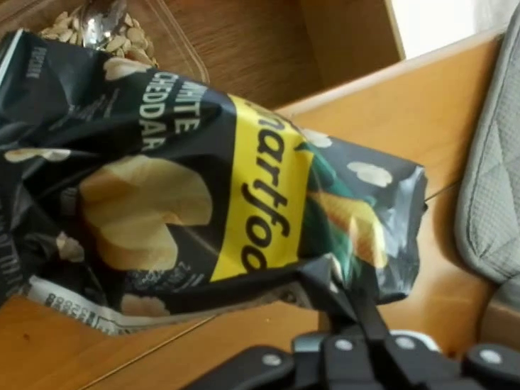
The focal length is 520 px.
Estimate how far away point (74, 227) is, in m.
0.148
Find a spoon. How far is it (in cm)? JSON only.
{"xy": [93, 23], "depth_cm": 42.7}
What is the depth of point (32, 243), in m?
0.149
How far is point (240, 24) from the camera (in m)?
0.535
